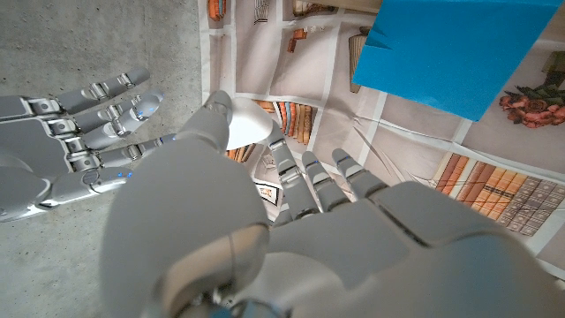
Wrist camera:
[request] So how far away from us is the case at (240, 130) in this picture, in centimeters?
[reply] around 14.4 cm
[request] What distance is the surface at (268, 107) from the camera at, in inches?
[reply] around 26.1 in
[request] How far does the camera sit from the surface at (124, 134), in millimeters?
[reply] around 228 mm
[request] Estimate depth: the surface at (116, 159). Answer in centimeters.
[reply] around 23.4 cm
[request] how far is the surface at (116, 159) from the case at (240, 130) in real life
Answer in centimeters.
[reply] around 18.9 cm
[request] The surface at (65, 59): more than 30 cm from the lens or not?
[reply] yes
